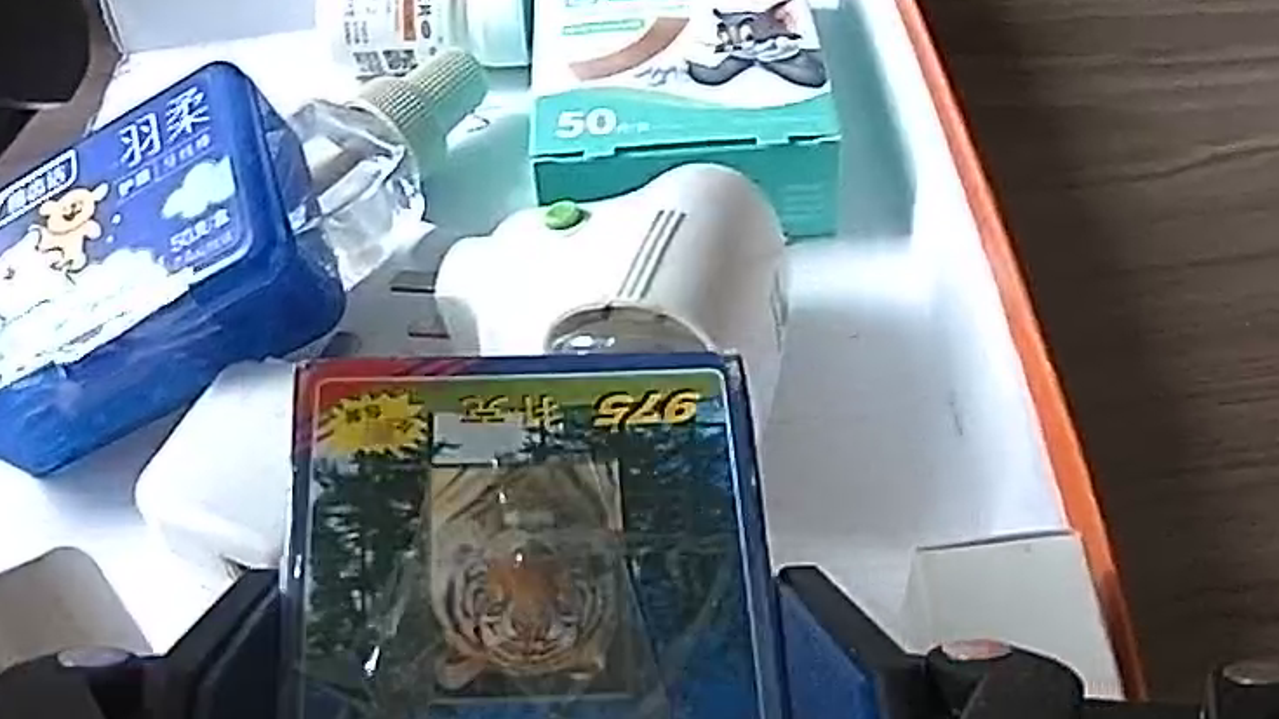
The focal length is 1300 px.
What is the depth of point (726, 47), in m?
0.303
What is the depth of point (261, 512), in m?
0.228
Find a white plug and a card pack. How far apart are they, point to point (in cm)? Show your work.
White plug: pixel (616, 267), depth ≈ 22.8 cm
Card pack: pixel (535, 632), depth ≈ 12.8 cm
Gap in the image plane ≈ 4.1 cm
Depth gap = 22.8 - 12.8 = 10.0 cm
Straight-line distance = √(gap in the image plane² + depth gap²) = √(4.1² + 10.0²) = 10.8 cm
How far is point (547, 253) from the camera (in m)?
0.239
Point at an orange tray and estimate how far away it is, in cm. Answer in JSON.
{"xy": [999, 270], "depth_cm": 22.2}
